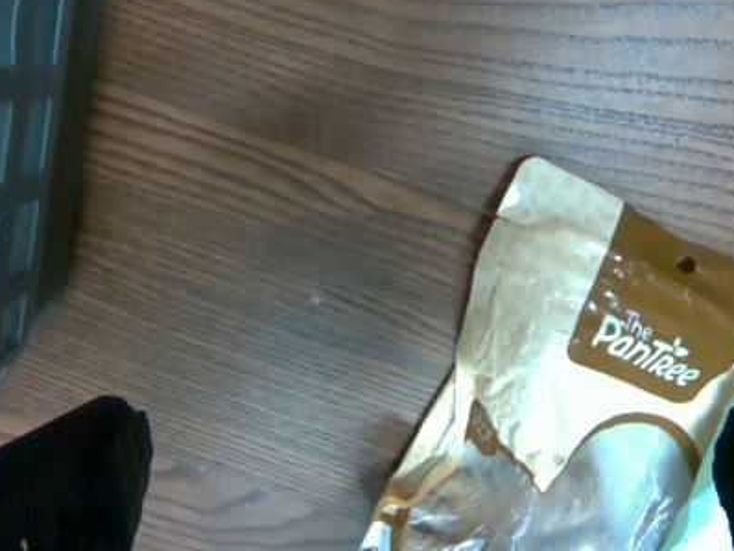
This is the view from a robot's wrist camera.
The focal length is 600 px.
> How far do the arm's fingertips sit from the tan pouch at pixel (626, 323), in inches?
6.0 inches from the fingertips.
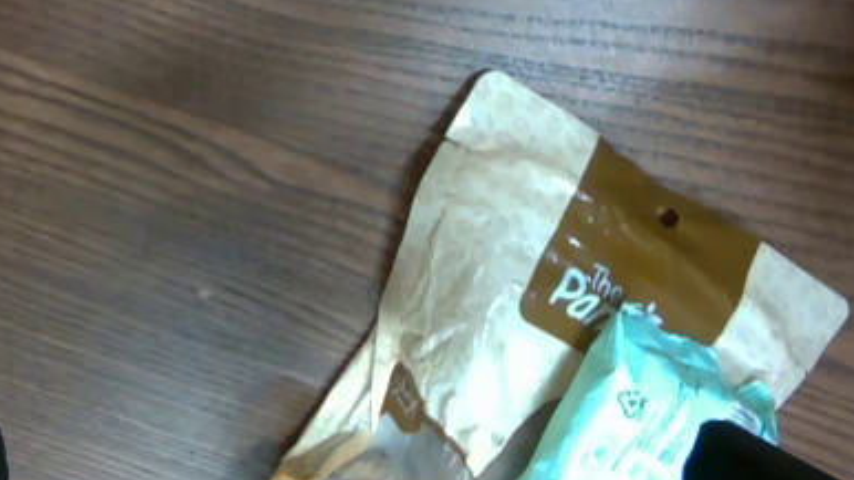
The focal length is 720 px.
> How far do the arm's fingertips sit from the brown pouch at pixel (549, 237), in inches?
5.7 inches from the fingertips.
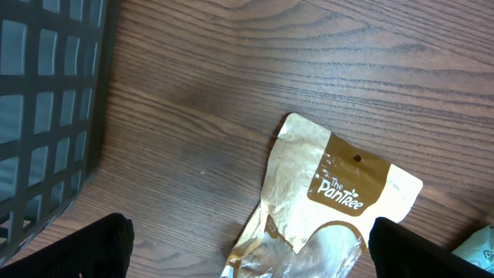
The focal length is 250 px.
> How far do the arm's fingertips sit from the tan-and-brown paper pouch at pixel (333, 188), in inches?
6.0 inches from the fingertips.
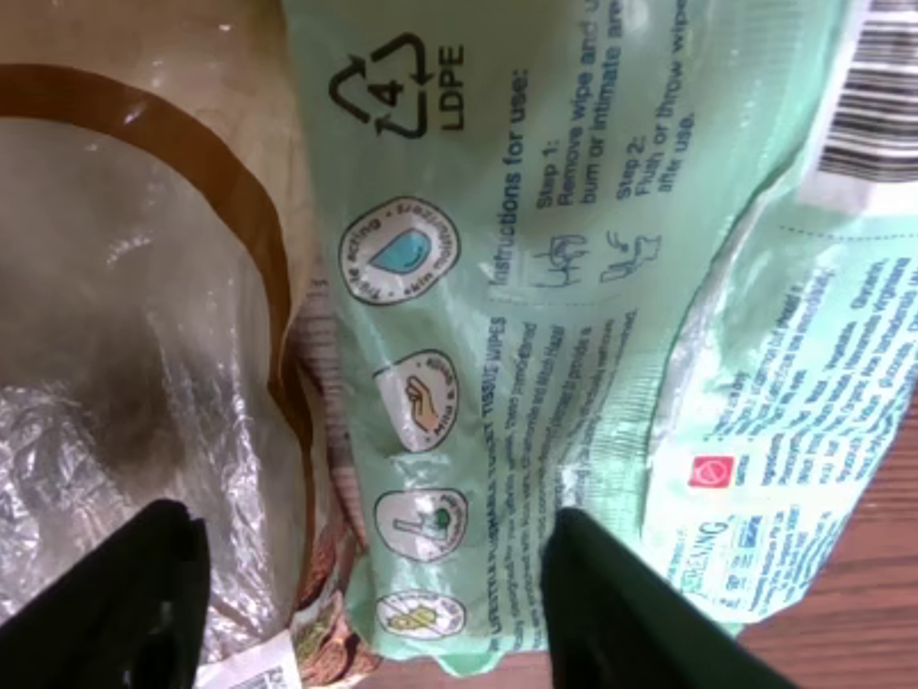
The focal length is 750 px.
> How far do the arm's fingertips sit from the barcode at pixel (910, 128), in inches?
3.1 inches from the fingertips.
